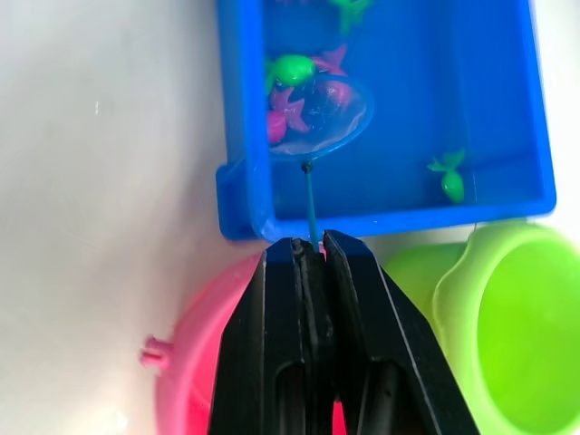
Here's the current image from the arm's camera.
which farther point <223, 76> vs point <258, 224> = point <223, 76>
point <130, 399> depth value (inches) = 7.7
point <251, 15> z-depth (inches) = 6.2
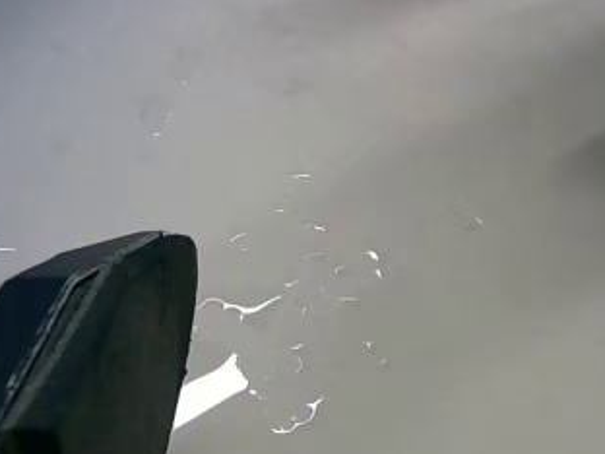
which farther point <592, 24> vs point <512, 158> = point <592, 24>
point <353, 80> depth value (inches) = 8.7
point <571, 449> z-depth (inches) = 6.0
